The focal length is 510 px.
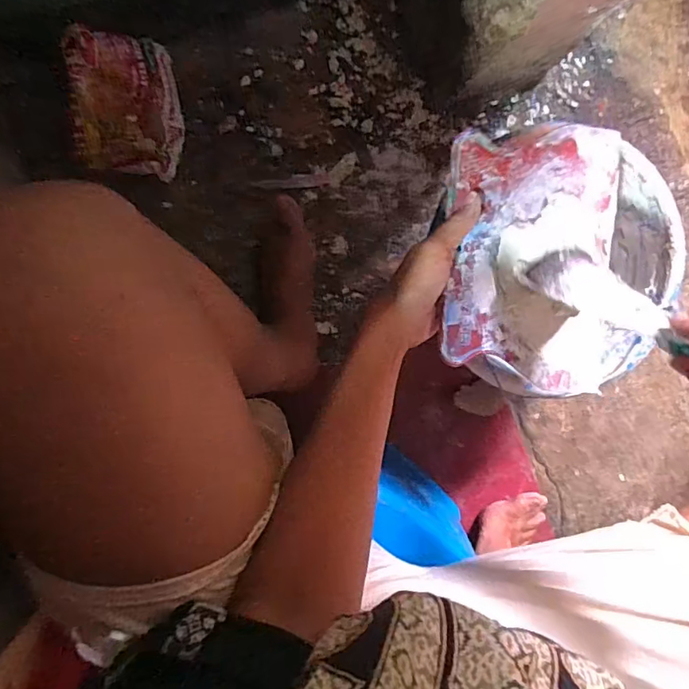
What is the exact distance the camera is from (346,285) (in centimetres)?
62.6

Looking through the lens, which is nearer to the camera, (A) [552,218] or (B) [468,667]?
(B) [468,667]

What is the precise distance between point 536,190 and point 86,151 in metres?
0.44

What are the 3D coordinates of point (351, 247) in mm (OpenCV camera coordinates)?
(8, -118, 626)

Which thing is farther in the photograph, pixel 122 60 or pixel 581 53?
pixel 581 53

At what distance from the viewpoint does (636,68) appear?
674mm

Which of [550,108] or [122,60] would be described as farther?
[550,108]

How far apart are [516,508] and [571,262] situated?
0.38m

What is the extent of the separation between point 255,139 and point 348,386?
38.6cm

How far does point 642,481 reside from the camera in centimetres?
70.4

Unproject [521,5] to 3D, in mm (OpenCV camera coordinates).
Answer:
(145, -278, 420)

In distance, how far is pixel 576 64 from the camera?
654 millimetres

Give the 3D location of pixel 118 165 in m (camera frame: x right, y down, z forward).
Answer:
(-0.241, -0.190, 0.543)

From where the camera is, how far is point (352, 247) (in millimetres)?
626

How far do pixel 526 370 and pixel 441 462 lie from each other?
0.29m

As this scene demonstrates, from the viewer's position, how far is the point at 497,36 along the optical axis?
0.47m

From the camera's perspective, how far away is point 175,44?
0.56 m

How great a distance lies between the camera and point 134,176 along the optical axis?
1.837 feet

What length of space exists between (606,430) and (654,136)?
39.7 centimetres

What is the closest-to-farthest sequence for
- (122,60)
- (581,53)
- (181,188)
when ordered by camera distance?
(122,60)
(181,188)
(581,53)

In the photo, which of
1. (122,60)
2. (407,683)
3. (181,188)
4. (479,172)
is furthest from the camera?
(181,188)

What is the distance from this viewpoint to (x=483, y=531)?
649mm

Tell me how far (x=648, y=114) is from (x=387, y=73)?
360 millimetres
